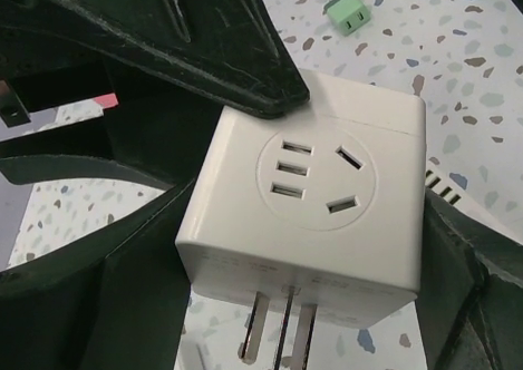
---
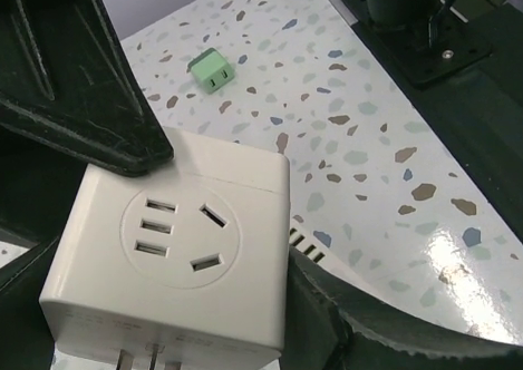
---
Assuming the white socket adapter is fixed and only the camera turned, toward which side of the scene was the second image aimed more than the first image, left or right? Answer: right
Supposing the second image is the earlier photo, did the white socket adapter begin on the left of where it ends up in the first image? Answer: yes
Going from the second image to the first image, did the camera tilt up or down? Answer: down
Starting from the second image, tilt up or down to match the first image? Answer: down
